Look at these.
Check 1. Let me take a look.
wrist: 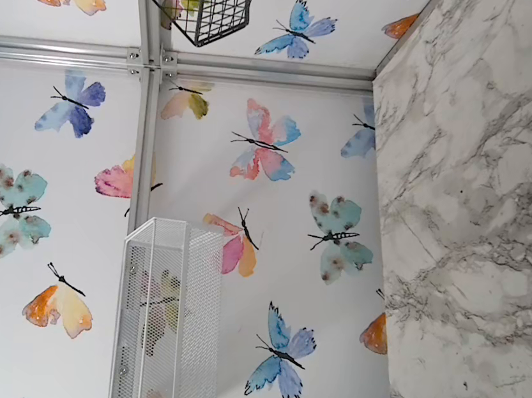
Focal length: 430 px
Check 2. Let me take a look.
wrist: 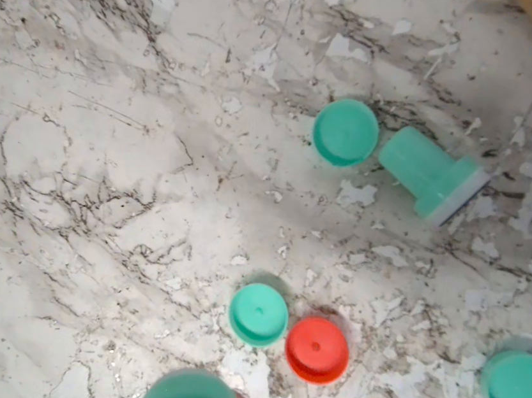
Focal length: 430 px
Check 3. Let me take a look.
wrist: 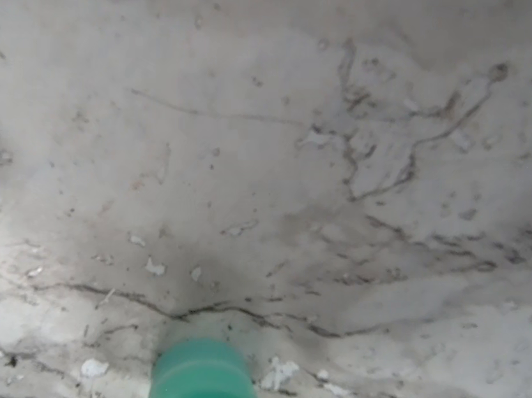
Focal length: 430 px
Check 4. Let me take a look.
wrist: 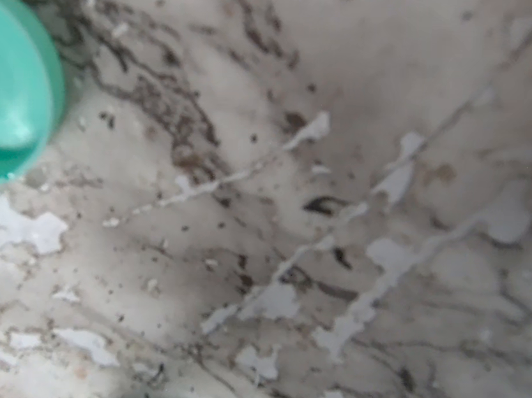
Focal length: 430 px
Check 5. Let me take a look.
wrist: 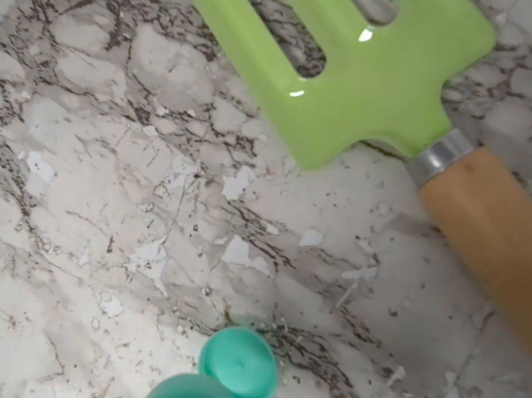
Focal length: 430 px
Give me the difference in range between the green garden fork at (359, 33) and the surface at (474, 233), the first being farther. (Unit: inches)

0.9 inches

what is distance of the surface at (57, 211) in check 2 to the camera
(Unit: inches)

8.3 inches

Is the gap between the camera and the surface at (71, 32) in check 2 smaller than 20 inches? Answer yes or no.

yes

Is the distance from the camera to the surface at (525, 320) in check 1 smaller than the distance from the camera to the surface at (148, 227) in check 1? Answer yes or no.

yes

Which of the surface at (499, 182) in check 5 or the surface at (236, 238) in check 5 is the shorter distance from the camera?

the surface at (499, 182) in check 5

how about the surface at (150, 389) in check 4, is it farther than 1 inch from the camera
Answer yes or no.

yes

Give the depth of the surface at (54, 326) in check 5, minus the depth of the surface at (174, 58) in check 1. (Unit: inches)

-23.2 inches

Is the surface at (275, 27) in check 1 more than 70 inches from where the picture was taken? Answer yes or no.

no

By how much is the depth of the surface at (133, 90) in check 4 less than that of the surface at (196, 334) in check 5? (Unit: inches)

3.5 inches

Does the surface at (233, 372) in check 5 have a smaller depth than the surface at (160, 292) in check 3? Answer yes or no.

no

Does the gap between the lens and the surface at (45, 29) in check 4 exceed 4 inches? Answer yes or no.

no

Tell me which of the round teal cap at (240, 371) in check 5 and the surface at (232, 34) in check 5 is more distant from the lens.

the surface at (232, 34) in check 5

